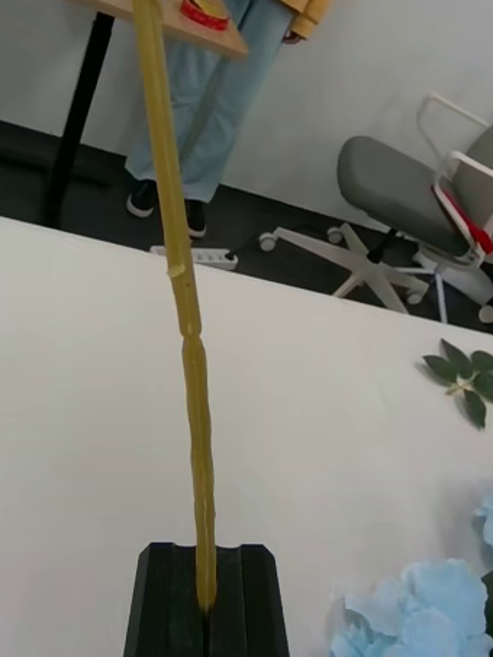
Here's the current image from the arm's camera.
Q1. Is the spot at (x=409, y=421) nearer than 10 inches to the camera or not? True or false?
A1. false

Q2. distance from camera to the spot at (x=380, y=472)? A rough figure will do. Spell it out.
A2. twenty inches

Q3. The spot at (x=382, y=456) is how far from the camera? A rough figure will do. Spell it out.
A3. twenty inches

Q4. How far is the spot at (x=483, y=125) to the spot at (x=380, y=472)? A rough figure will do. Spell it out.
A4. seventy-two inches

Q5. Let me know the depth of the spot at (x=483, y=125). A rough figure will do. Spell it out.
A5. seventy-seven inches

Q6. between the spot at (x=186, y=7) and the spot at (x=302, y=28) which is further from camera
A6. the spot at (x=302, y=28)

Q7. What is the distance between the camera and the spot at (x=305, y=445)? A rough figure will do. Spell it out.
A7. nineteen inches

